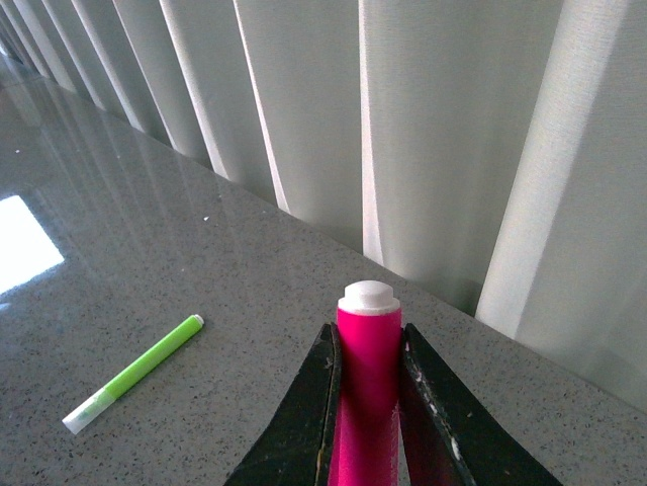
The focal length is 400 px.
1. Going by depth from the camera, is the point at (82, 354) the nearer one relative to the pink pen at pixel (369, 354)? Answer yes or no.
No.
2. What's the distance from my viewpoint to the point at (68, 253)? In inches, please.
20.9 in.
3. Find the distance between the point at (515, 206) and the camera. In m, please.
0.278 m.
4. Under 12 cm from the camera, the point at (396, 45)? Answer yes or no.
No.
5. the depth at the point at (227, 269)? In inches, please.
18.5 in.
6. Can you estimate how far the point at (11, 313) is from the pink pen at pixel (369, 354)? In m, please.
0.519 m.
